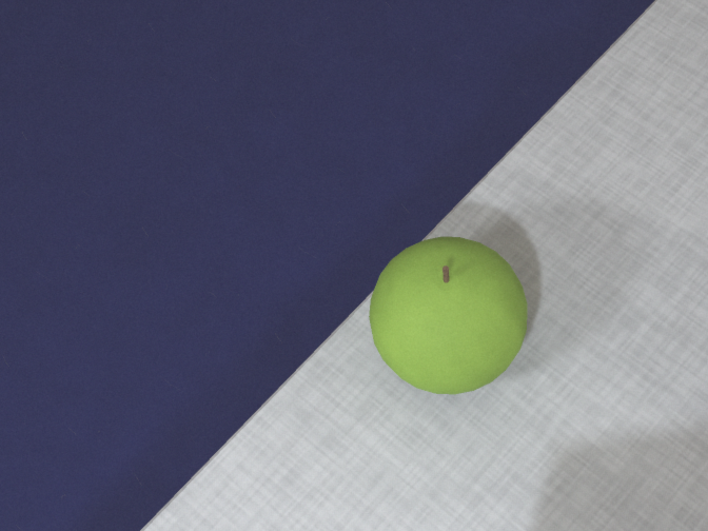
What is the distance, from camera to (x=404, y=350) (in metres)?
0.56

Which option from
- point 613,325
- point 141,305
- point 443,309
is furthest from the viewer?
point 141,305

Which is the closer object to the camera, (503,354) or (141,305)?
(503,354)

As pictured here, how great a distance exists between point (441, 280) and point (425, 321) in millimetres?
19

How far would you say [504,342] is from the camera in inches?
21.98

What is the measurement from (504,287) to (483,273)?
0.036 ft

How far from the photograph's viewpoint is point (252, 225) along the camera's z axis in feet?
4.68

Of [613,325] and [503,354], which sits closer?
[503,354]

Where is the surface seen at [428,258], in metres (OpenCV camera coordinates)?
(0.031, -0.003, 0.563)

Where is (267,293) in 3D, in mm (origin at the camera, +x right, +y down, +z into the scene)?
(-89, 29, 1385)

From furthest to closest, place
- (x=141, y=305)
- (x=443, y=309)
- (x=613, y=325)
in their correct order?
(x=141, y=305)
(x=613, y=325)
(x=443, y=309)

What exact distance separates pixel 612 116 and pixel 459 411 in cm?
17.5

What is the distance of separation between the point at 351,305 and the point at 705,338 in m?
0.79

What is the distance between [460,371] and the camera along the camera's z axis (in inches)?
21.94

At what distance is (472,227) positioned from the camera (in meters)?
0.64

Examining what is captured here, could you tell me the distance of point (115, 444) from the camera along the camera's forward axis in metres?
1.32

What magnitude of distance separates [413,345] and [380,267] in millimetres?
834

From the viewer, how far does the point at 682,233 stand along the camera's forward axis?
0.63 metres

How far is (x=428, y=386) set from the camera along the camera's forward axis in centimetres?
56.9

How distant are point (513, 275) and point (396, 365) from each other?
0.206ft

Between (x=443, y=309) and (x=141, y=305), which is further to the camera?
(x=141, y=305)

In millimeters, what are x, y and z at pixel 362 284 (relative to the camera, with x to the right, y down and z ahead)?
(9, 20, 1380)

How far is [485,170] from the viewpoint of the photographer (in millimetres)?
1435
